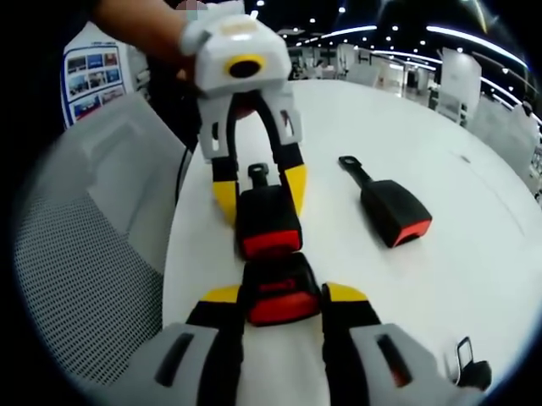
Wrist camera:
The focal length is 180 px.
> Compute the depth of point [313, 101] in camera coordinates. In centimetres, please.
Point [313, 101] sits about 56.6 cm away.
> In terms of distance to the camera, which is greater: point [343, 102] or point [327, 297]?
It would be point [343, 102].
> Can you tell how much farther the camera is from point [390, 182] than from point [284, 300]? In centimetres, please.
Roughly 6.9 cm farther from the camera.
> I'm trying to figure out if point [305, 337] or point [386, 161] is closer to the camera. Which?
The nearer one is point [305, 337].
